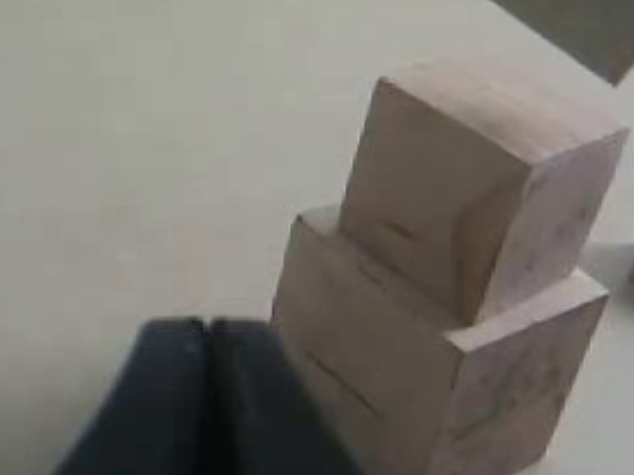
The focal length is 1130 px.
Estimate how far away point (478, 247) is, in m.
0.36
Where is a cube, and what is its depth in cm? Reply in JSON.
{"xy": [478, 183], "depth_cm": 35.1}
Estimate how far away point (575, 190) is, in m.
0.37
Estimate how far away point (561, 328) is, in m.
0.38
